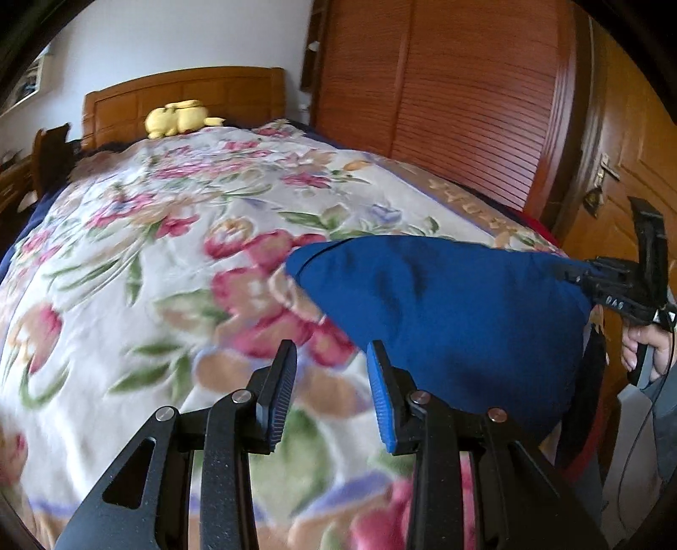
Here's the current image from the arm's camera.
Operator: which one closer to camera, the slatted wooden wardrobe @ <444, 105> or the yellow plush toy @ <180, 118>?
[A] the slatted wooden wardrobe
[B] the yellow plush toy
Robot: [A]
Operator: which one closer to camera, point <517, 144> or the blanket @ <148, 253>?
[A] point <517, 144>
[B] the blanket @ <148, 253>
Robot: [B]
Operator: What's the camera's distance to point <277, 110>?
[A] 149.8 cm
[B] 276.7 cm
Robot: [A]
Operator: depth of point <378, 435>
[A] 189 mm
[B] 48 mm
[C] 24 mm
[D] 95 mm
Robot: [A]
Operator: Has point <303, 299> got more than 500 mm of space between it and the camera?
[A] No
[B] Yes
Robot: [A]
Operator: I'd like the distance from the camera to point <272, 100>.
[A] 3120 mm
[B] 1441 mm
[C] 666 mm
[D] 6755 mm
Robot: [B]
